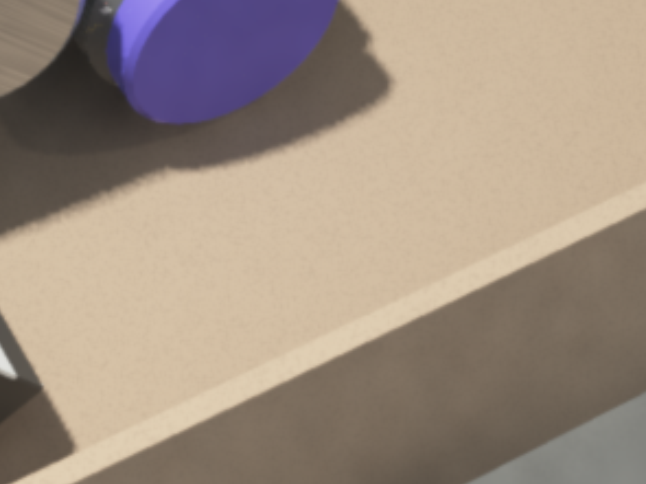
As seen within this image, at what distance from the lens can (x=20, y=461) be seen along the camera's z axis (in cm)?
49.8

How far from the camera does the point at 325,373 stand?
0.395m

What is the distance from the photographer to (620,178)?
0.571m

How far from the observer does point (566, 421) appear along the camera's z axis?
514 mm

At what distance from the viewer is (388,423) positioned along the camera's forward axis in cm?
44.0

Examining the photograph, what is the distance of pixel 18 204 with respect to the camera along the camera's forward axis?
54.7cm

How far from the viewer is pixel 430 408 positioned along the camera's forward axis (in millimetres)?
447

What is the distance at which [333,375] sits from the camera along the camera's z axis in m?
0.399
